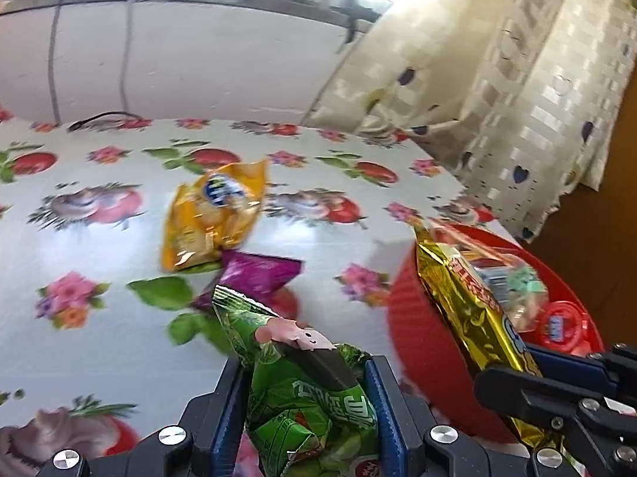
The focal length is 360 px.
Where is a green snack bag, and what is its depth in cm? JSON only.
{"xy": [306, 409], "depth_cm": 9.3}
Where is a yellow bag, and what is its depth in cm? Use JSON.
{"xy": [211, 214], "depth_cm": 27.1}
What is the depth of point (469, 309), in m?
0.13
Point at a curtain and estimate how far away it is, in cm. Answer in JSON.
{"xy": [512, 73], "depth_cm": 48.6}
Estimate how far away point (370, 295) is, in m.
0.31
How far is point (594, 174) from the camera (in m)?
0.74
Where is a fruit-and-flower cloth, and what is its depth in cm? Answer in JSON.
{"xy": [10, 244], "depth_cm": 24.4}
